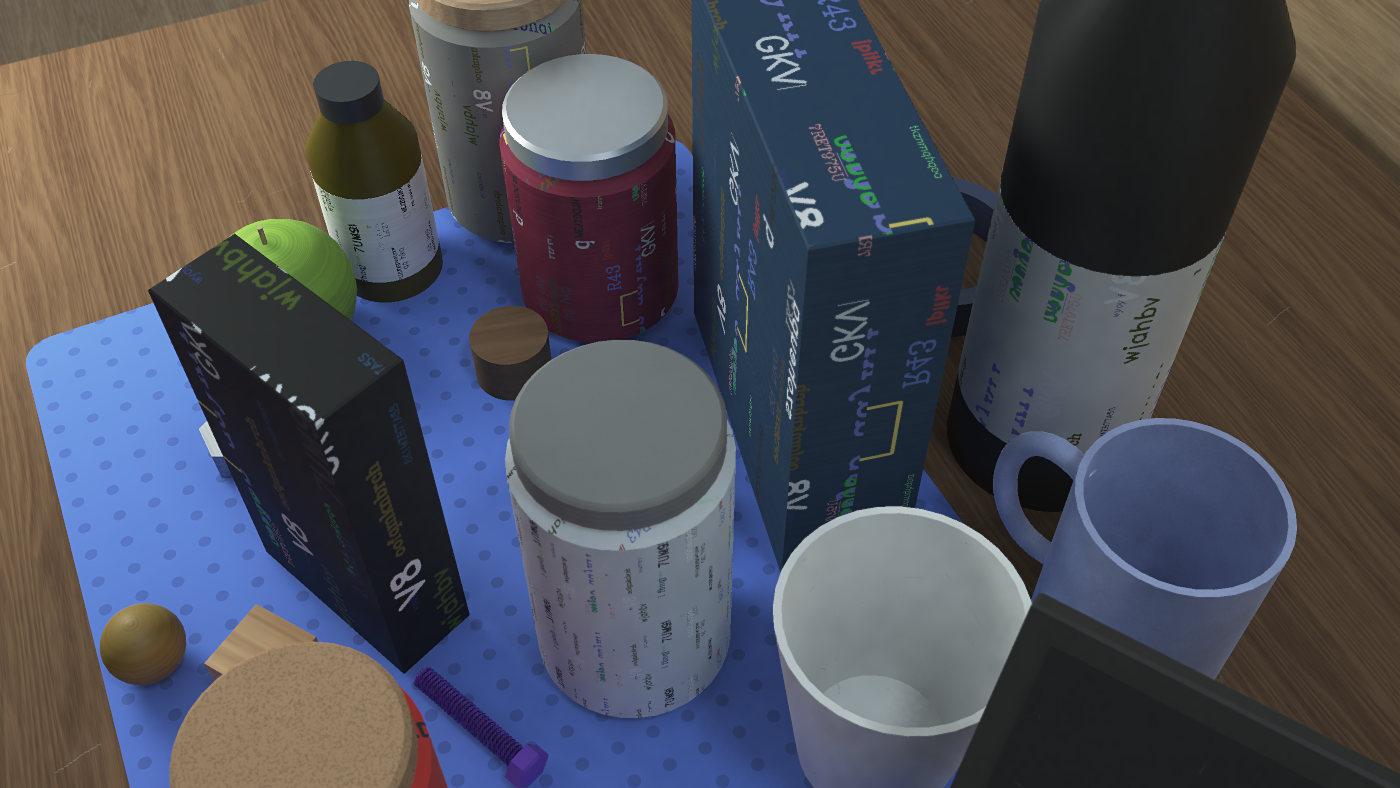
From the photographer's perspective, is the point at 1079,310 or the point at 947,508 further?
the point at 947,508

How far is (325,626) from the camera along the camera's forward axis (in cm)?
59.6

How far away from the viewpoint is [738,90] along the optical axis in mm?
510

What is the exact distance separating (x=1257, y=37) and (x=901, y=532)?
0.684 feet

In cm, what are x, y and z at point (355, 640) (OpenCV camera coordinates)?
(-14.7, 10.5, 59.2)

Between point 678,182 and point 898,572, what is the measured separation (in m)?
0.32

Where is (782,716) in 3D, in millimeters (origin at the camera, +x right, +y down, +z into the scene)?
(34, 133, 569)

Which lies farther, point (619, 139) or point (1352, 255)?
point (1352, 255)

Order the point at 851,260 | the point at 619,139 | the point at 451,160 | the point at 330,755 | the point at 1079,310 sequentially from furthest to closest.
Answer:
1. the point at 451,160
2. the point at 619,139
3. the point at 1079,310
4. the point at 851,260
5. the point at 330,755

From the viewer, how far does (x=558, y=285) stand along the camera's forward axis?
0.66m

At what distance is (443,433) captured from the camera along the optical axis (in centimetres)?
66.2

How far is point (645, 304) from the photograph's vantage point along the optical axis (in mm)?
681

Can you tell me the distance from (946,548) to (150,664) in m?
0.32

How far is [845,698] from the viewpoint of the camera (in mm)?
570

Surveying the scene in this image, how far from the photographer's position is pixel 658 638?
1.691 feet

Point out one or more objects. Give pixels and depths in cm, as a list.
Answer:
- bolt (484,729): 55.3 cm
- mug (1161,526): 57.7 cm

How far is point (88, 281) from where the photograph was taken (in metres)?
0.73

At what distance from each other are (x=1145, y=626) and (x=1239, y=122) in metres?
0.18
